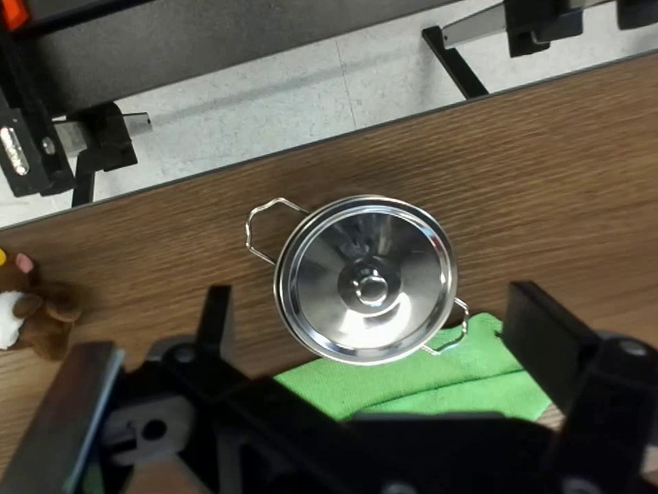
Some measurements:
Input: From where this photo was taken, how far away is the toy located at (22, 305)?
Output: 10 in.
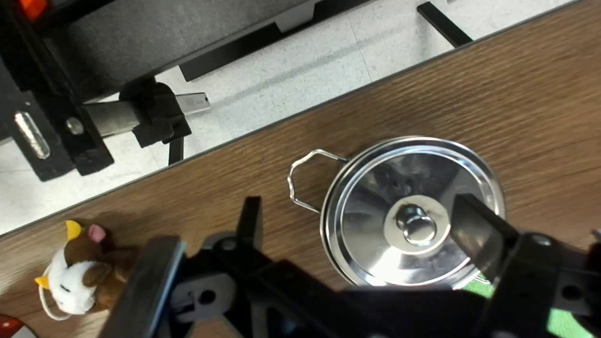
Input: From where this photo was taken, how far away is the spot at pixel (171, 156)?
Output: 35 in.
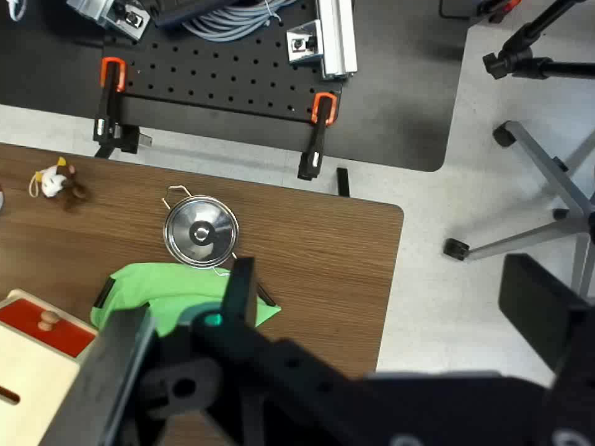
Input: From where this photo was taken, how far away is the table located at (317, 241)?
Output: 26 in.
